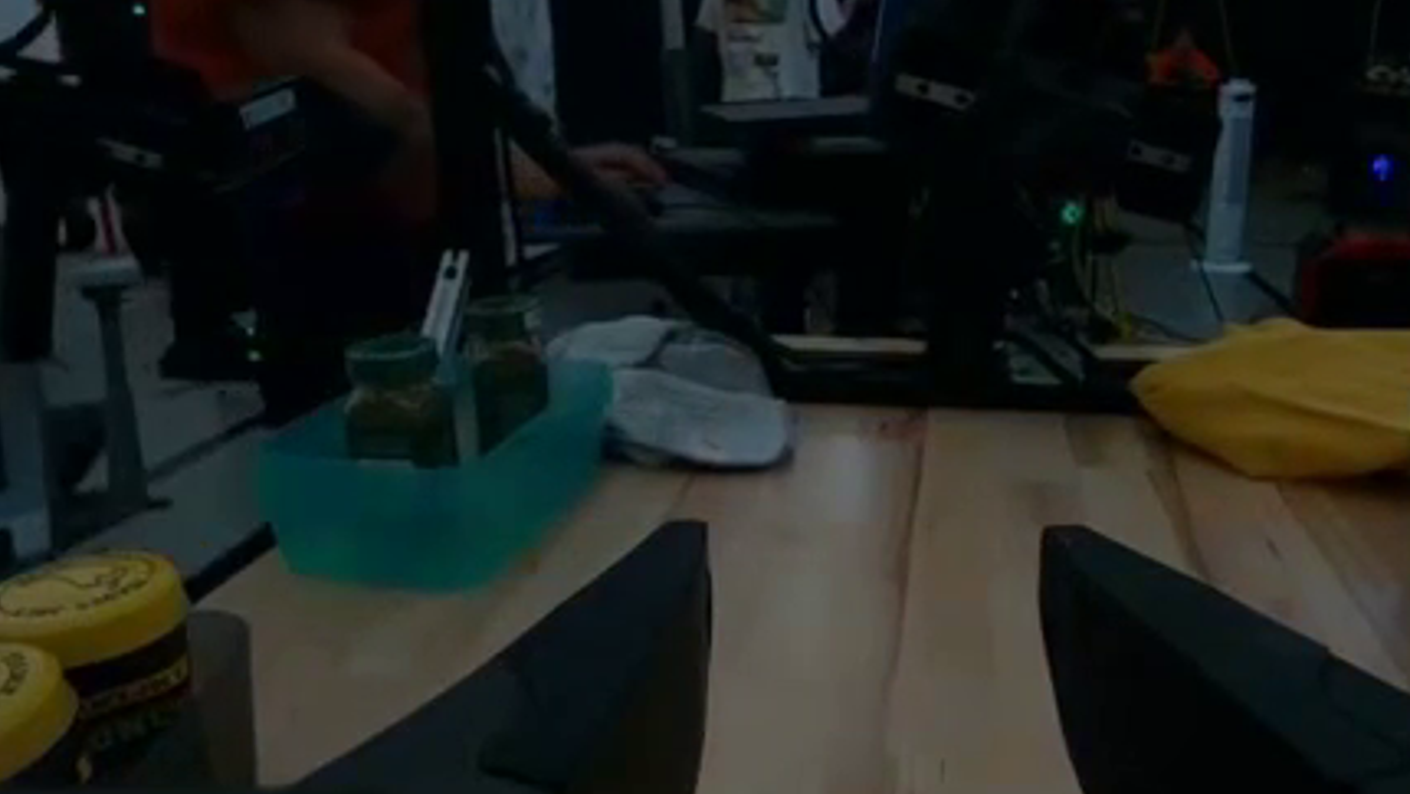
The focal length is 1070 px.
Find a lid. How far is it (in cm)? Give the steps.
Pixel: (395, 362)
Opposite edges: (345, 360), (437, 360)
Span in the image = 437 - 345 = 92 px
Physical span ≈ 4.3 cm
Distance = focal length * physical span / span in the image = 1070 * 4.3 / 92 = 50.0 cm
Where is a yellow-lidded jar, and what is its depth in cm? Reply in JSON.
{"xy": [96, 608], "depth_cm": 28.5}
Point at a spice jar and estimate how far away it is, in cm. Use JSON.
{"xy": [503, 323], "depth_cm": 60.0}
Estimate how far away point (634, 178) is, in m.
1.385
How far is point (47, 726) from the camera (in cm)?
24.8
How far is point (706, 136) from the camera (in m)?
1.417
